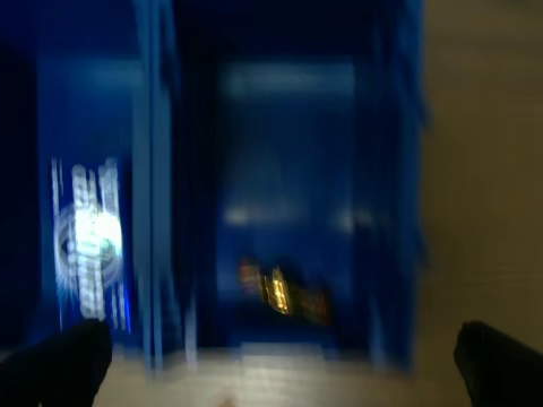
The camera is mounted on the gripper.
To push the blue candy at (86,249) out of the shot without it ever being centred, should the camera turn right or left?
1: right
2: left
Answer:
1: right
From the camera's perspective, is 'to the right of the gold candy at (284,288)' a wrong description of where the blue candy at (86,249) is?
1: yes
2: no
Answer:
1: yes
